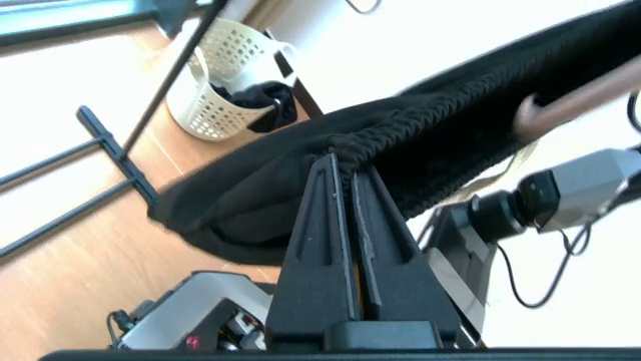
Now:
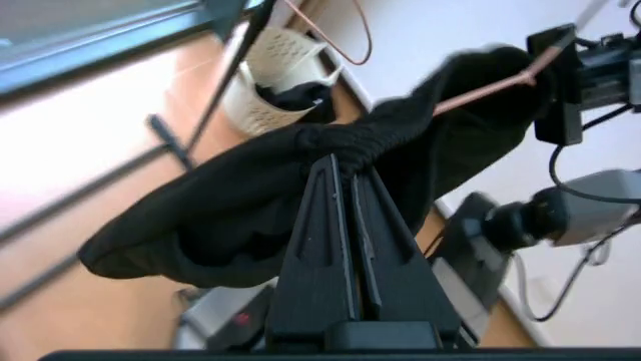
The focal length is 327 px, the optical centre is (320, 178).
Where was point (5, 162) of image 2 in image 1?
out of view
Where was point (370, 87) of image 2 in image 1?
[326, 94]
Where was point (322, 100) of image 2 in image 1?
[280, 100]
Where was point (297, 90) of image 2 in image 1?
[255, 89]
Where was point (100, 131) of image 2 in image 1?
[9, 120]
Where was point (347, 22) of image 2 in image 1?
[306, 25]
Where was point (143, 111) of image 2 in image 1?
[71, 101]
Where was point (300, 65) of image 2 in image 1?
[257, 64]
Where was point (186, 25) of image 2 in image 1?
[126, 11]
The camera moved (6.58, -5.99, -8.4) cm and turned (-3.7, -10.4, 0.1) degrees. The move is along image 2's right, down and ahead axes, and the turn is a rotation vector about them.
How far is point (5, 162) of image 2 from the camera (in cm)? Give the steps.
Match in image 1: out of view, so can't triangulate
Depth by eye ≈ 94.4 cm
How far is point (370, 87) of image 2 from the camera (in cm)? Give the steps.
Match in image 1: (326, 94)
Lens distortion: small
Without the rotation = (326, 94) rotated by (3.7, 10.4, -0.1) degrees = (387, 69)
Shift in y = 69 - 87 = -18 px
Pixels from centre = 69 - 178 = -109 px
Depth = (focal length * move down - pixels from centre * move ahead) / shift = (327 * (-5.99) - (-109) * (-8.4)) / (-18) = (-1958.73 - 915.6) / (-18) = -2874.33 / (-18) = 159.7 cm
